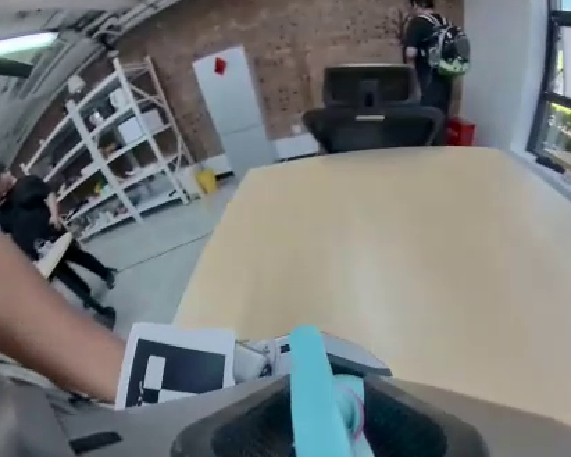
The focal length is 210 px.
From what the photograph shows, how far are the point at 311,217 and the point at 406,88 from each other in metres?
0.56

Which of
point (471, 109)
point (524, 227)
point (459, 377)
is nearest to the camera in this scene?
point (459, 377)

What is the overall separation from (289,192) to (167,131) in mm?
3164

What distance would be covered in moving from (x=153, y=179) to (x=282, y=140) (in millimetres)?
2117

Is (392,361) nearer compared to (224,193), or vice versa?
(392,361)

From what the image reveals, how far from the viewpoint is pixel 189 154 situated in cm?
304.7

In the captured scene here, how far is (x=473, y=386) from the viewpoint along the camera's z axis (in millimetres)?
137

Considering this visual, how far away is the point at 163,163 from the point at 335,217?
2798 mm

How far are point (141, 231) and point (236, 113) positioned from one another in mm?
1977

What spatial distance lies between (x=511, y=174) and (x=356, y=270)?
0.65 meters

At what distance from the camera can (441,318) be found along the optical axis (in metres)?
0.22

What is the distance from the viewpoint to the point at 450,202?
394mm

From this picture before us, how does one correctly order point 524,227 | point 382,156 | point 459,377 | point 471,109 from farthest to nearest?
point 471,109, point 382,156, point 524,227, point 459,377

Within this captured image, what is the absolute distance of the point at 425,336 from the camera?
20.6 centimetres

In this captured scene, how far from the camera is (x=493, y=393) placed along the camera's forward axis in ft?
0.39

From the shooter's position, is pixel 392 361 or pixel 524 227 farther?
pixel 524 227

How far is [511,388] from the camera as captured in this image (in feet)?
0.36

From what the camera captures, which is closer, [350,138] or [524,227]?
[524,227]

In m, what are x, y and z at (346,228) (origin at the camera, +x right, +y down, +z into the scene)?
(0.120, -0.002, 0.406)

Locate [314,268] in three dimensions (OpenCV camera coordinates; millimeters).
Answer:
(48, 68, 348)

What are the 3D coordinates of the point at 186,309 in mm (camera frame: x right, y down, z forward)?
(-187, 140, 362)

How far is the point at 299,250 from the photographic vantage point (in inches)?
15.45

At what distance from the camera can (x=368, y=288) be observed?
0.29 meters
